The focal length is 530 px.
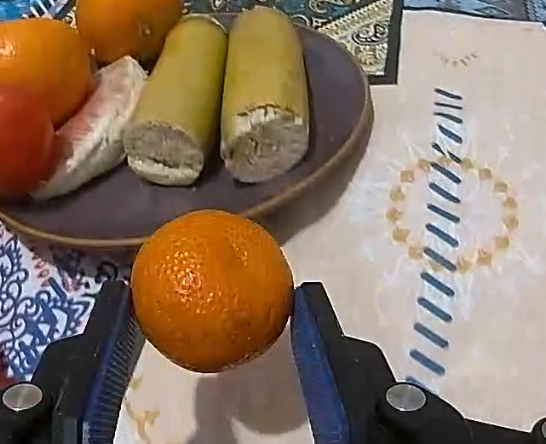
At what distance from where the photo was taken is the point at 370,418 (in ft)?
0.261

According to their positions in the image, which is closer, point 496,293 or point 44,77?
point 496,293

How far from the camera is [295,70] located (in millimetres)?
219

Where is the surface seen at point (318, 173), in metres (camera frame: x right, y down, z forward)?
(0.017, -0.018, 0.194)

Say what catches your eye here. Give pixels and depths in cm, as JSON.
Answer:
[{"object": "dark plate", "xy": [343, 110], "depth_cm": 22.4}]

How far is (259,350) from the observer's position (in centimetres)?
11.5

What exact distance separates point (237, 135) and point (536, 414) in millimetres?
148

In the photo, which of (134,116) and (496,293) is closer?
(496,293)

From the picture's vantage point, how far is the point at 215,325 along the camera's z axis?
0.350 feet

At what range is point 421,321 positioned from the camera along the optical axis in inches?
7.16

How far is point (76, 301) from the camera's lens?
7.72 inches

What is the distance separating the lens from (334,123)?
220 millimetres

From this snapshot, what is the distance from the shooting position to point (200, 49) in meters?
0.244

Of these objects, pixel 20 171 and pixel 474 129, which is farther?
pixel 474 129

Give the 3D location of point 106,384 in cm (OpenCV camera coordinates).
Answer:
(-2.8, 2.9, 8.6)

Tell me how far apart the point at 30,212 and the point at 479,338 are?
0.589 ft

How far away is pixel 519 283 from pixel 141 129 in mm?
158

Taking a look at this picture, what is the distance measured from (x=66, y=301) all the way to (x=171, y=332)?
10.8 centimetres
